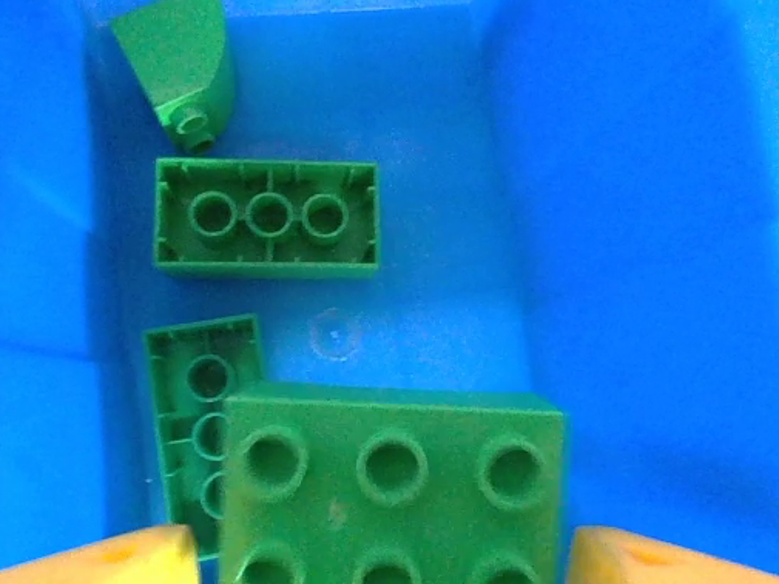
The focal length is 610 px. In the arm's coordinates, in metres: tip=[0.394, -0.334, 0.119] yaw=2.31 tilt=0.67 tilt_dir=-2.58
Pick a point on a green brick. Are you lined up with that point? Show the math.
Green brick: pixel (395, 507)
Going straight down, the gripper lands at: (380, 518)
Error right in the picture ≈ -0.001 m
Error up in the picture ≈ 0.005 m
Picture right, in the arm's axes = (cos(yaw), sin(yaw)) = (cos(2.31), sin(2.31)) = (-0.674, 0.739)
Picture up, in the arm's axes = (-sin(yaw), cos(yaw)) = (-0.739, -0.674)
Move = error right × picture right + error up × picture up = -0.001 × (-0.674, 0.739) + 0.005 × (-0.739, -0.674) = (-0.003, -0.004) m
Goal = tip + move = (0.394, -0.334) + (-0.003, -0.004) = (0.391, -0.338) m
Length of the move = √((-0.003)² + (-0.004)²) = 0.005 m
Lined up (within 0.02 m)? 0.005 < 0.02, so yes
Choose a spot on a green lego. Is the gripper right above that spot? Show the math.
Green lego: pixel (173, 40)
Going straight down, the gripper lands at: (380, 518)
Error right in the picture ≈ -0.051 m
Error up in the picture ≈ 0.119 m
Picture right, in the arm's axes = (cos(yaw), sin(yaw)) = (cos(2.31), sin(2.31)) = (-0.674, 0.739)
Picture up, in the arm's axes = (-sin(yaw), cos(yaw)) = (-0.739, -0.674)
Move = error right × picture right + error up × picture up = -0.051 × (-0.674, 0.739) + 0.119 × (-0.739, -0.674) = (-0.054, -0.118) m
Goal = tip + move = (0.394, -0.334) + (-0.054, -0.118) = (0.340, -0.452) m
Length of the move = √((-0.054)² + (-0.118)²) = 0.130 m
Lined up (within 0.02 m)? 0.130 ≥ 0.02, so no
